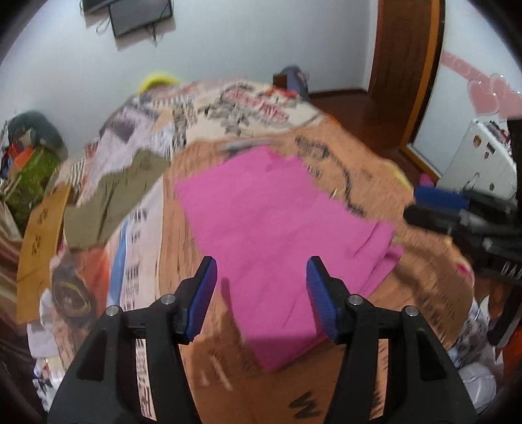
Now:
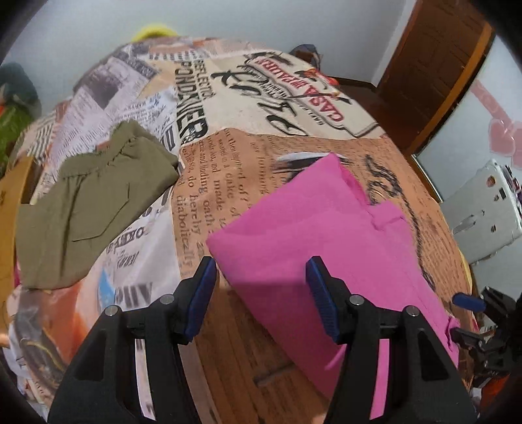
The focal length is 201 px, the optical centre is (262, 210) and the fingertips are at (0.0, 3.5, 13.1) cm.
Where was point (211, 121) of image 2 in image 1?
[189, 139]
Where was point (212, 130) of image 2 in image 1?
[188, 143]
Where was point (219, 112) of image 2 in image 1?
[196, 133]
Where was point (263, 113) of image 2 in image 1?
[223, 128]
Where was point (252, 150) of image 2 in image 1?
[207, 148]
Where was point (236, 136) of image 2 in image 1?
[200, 144]
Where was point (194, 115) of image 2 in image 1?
[180, 137]
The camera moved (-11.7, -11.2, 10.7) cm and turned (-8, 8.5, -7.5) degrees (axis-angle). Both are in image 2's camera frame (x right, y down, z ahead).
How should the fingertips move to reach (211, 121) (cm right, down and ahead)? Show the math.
Same point in image 1: (189, 139)
Lens distortion: too large to triangulate
Estimated depth ≈ 21.9 cm
Right of the camera ≈ -6.1 cm
Down from the camera ≈ -10.6 cm
Offset = (right, down, depth) − fingertips = (-6.1, -10.6, 21.9) − (0.0, 3.5, 13.1) = (-6.1, -14.1, 8.8) cm
Is that point where the fingertips would close? no
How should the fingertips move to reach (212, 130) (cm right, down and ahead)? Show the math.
Same point in image 1: (188, 143)
Lens distortion: too large to triangulate
Estimated depth ≈ 21.3 cm
Right of the camera ≈ -5.7 cm
Down from the camera ≈ -9.2 cm
Offset = (right, down, depth) − fingertips = (-5.7, -9.2, 21.3) − (0.0, 3.5, 13.1) = (-5.7, -12.7, 8.2) cm
Is that point where the fingertips would close? no
